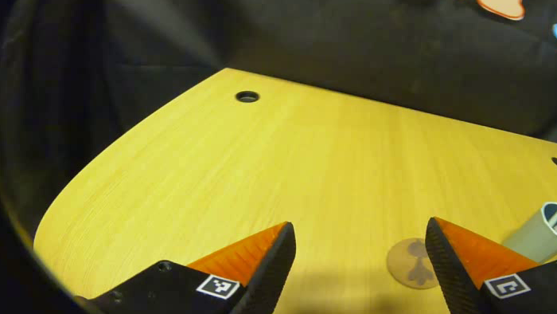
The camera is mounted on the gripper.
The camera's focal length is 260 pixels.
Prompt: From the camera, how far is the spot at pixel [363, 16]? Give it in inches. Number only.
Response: 16.9

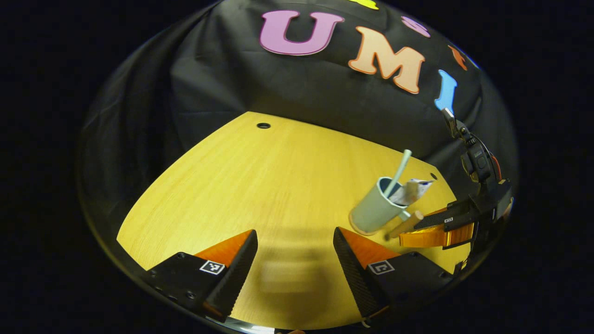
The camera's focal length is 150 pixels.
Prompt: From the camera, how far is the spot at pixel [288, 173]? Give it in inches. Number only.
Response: 13.9

